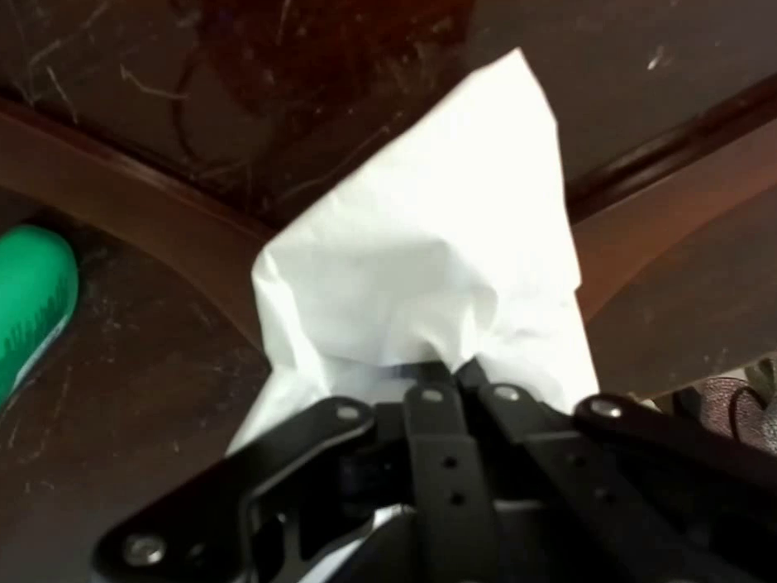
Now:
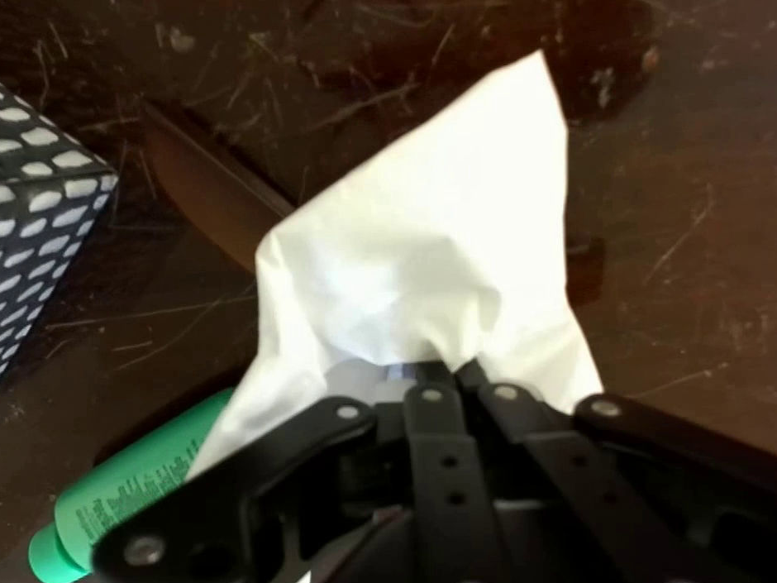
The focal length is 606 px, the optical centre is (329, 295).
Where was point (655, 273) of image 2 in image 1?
[284, 27]
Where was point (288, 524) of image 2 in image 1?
on the gripper
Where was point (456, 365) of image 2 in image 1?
moved
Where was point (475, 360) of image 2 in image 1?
moved
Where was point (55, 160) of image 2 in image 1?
out of view
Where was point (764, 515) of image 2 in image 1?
on the gripper
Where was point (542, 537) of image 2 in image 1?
on the gripper
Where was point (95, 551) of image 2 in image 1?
on the gripper
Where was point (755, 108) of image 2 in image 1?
out of view
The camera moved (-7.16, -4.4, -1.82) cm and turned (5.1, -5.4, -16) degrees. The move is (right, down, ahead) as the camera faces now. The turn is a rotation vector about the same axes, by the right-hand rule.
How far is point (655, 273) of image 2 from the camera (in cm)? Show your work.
In image 1: (284, 27)
Lens distortion: small
Without the rotation = (284, 27) rotated by (-5.1, 5.4, 16) degrees = (407, 94)
Shift in x = 407 - 655 = -248 px
Pixels from centre = 407 - 329 = 78 px
Depth = (focal length * move right - pixels from centre * move ahead) / shift = (606 * (-7.16) - 78 * (-1.82)) / (-248) = (-4338.96 - (-141.96)) / (-248) = -4197 / (-248) = 16.9 cm
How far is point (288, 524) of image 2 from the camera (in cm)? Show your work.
In image 1: it moves with the camera, so can't triangulate
Depth by eye ≈ 10.3 cm
